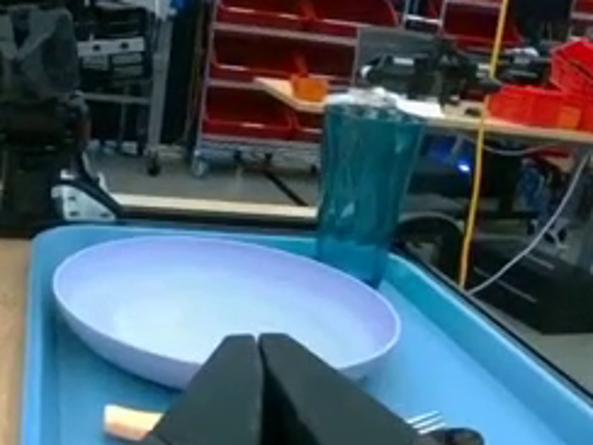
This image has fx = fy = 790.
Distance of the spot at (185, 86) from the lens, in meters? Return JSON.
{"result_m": 3.843}
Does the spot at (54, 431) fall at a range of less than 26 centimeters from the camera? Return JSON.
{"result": false}
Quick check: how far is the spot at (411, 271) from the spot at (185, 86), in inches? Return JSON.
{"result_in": 128.8}
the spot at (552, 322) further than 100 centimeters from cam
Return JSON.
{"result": true}
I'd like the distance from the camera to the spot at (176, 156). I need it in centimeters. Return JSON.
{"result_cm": 388.2}
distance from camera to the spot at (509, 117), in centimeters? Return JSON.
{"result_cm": 266.2}
